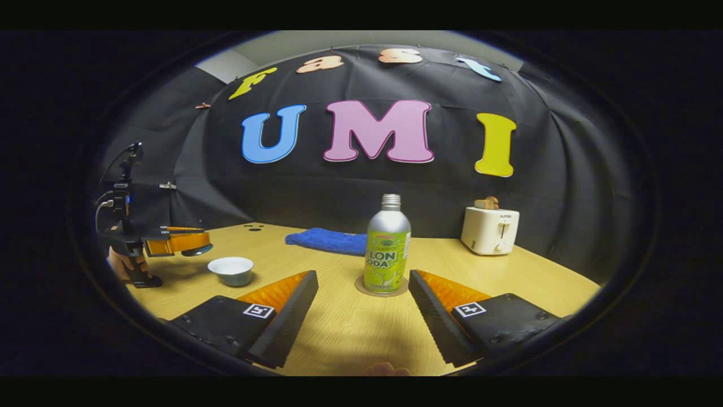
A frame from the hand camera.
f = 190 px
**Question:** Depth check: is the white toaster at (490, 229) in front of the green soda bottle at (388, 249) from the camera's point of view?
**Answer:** no

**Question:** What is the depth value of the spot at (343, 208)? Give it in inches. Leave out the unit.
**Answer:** 25.6

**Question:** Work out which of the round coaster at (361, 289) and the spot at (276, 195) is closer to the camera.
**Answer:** round coaster at (361, 289)

